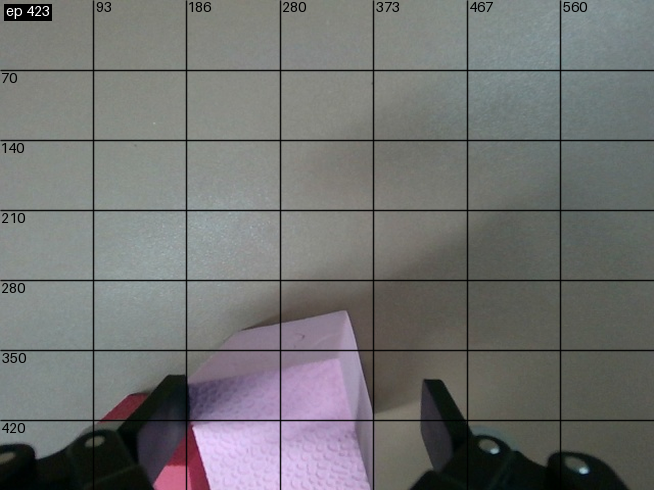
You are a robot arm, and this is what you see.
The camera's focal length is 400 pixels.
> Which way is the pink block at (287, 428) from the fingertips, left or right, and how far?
left 0.2 inches
